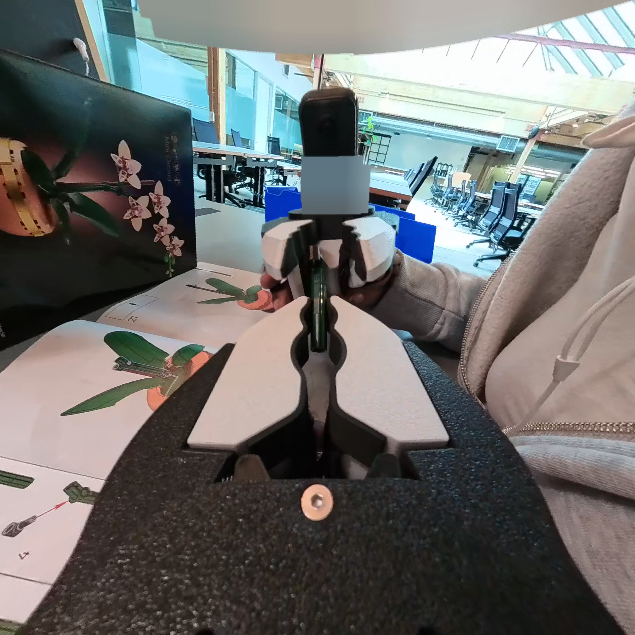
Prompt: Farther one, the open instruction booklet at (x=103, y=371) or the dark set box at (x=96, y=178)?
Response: the dark set box

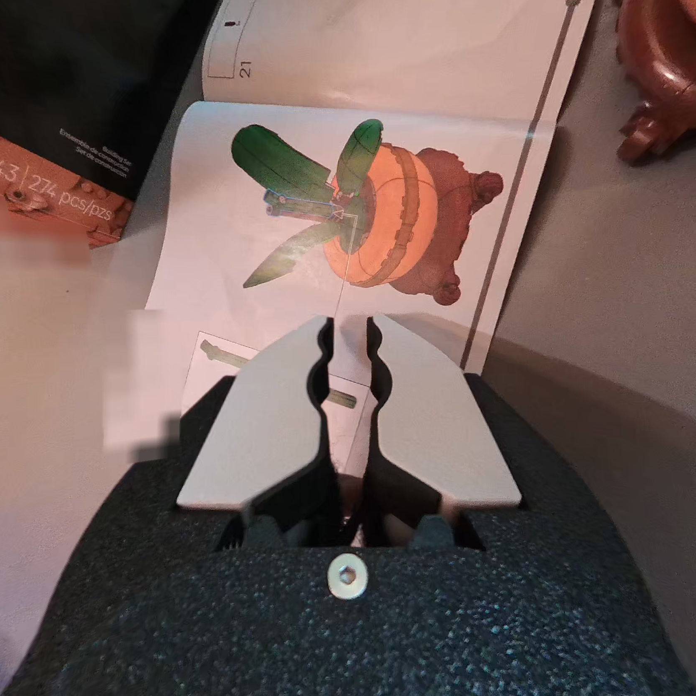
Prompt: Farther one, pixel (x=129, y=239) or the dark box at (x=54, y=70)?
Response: pixel (x=129, y=239)

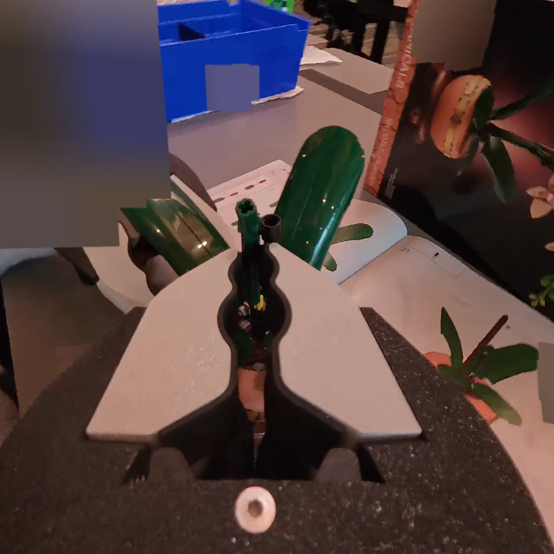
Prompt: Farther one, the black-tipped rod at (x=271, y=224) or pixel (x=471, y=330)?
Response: pixel (x=471, y=330)

